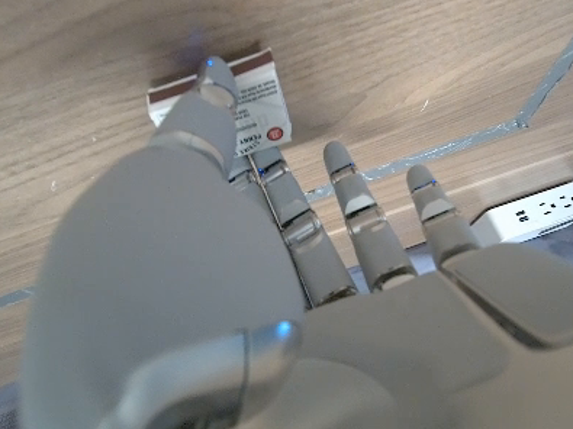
Distance (the spot at (77,161), the box seen at (260,96)) ... 3.9 inches
distance camera to the spot at (202,10) ... 4.7 inches
the box seen at (260,96) depth value ... 5.5 inches
larger camera distance the spot at (480,135) or the spot at (15,6) ... The spot at (480,135)
Euclidean distance the spot at (202,10) to the spot at (283,71) ... 1.7 inches
depth of the spot at (283,71) ... 6.0 inches
